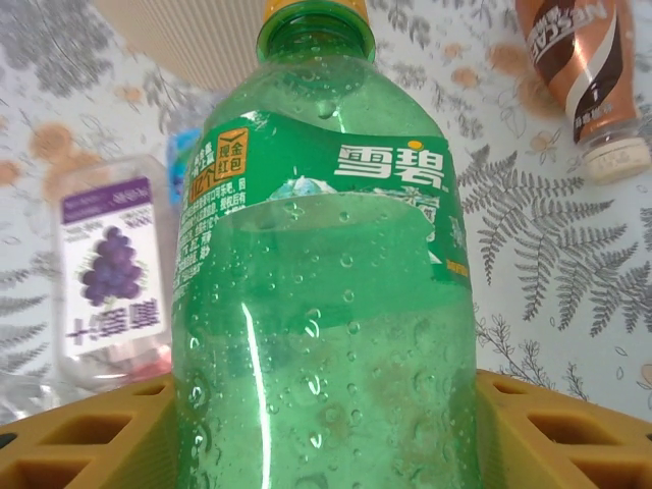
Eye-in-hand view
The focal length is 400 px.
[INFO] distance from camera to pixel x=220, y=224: 6.8 cm
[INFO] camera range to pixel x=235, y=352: 6.2 cm
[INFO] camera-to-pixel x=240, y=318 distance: 6.2 cm
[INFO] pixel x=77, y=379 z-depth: 19.9 cm
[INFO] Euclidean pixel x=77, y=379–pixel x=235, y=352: 18.3 cm
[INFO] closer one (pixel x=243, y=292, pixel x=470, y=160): pixel x=243, y=292
